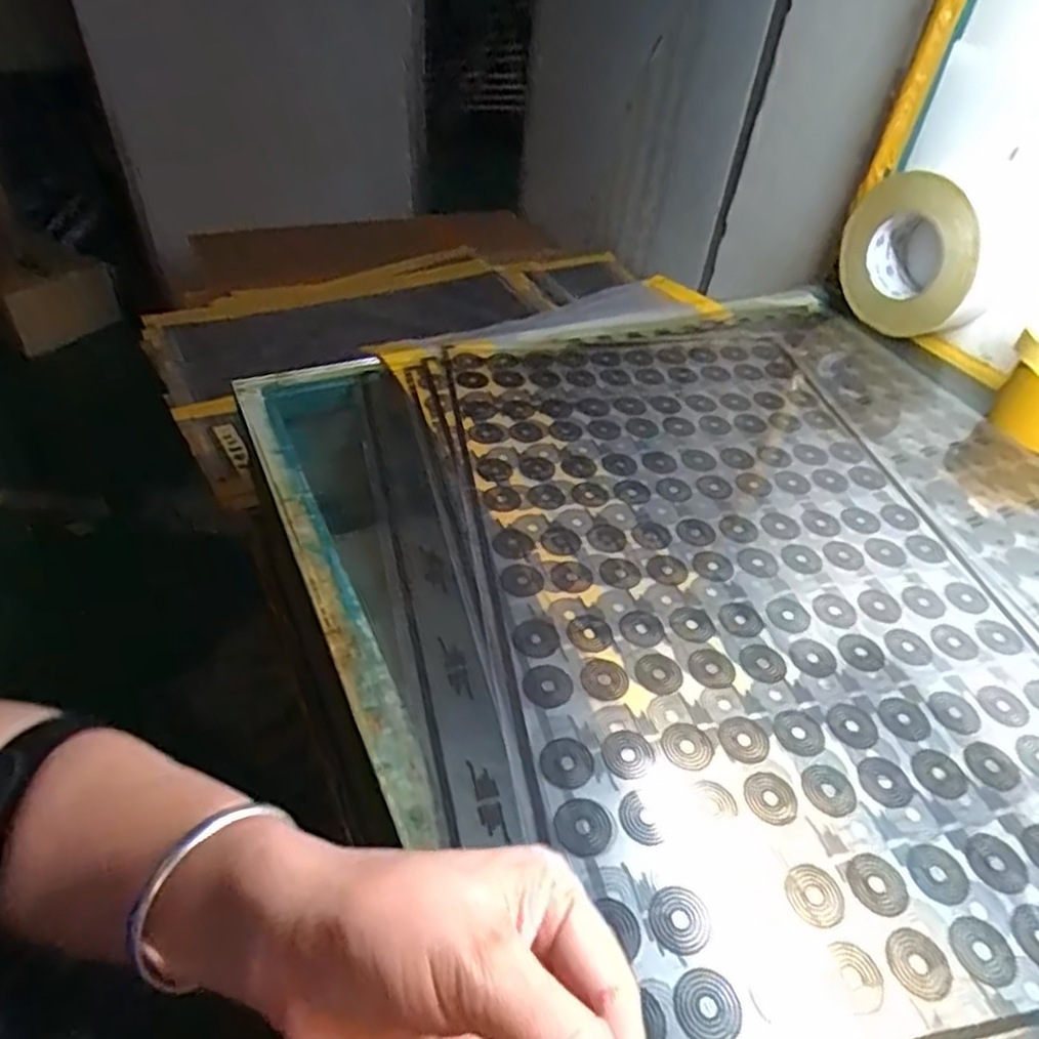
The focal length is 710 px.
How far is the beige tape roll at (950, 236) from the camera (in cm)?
66.2
